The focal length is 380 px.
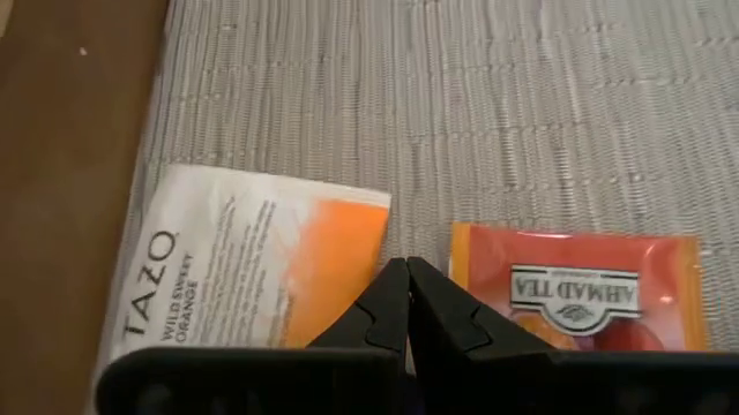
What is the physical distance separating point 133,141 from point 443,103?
11.5 cm

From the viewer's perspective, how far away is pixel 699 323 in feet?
0.332

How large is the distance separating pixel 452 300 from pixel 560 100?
0.086 metres

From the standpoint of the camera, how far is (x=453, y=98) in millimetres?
130

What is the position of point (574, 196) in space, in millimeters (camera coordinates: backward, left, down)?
(-115, -62, -5)

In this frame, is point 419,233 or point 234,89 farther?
point 234,89

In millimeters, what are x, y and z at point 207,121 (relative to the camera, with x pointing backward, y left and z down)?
(-139, 62, -34)

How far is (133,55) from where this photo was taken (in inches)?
5.49

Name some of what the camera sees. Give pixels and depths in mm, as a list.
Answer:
- orange-red Ahmad Tea sachet (577,293): 107 mm
- grey woven mat (462,115): 128 mm

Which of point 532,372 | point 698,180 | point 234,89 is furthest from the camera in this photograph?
point 234,89

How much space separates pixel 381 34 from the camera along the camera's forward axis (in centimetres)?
14.0

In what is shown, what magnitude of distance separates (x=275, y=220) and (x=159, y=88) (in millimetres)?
78

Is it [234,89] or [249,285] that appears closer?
[249,285]

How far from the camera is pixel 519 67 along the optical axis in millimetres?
130

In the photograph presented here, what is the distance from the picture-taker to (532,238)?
4.42 inches

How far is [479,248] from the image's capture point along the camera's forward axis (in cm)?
11.3

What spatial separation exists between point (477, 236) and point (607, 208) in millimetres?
41

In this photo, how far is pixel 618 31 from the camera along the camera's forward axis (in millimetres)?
128
